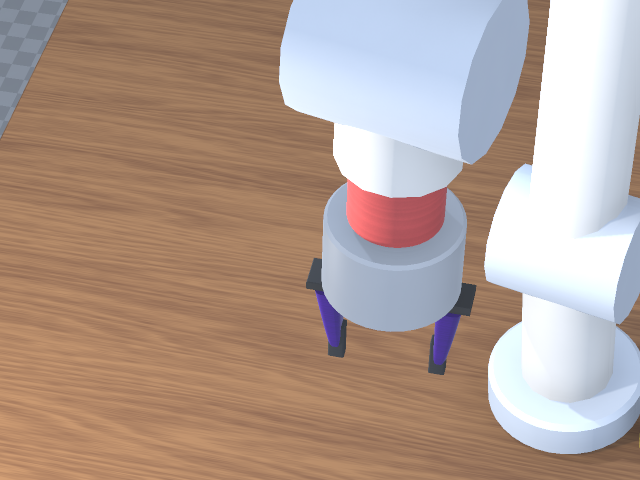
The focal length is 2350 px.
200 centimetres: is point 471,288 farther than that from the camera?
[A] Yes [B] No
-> [B]
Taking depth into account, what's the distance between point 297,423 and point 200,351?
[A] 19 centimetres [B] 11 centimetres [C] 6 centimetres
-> [B]
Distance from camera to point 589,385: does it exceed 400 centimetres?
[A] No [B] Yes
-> [A]
